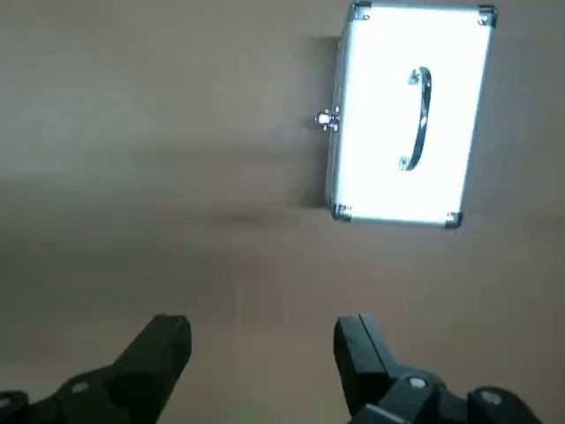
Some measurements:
How distant is the spot at (167,405) from the spot at (314,387) in mm? Leave out the unit.

298

How distant is the spot at (32,213) from the spot at (123,36) in mm? Leave out the unit.

345

How distant is the spot at (403,314) from the spot at (178,215) in mm? Leave out the unit.

431

Camera-to-spot at (167,405) range in mm? Leave out the unit.

677

If I'm looking through this camera, how far away is the spot at (314,387) in mm? Leave out the unit.

647

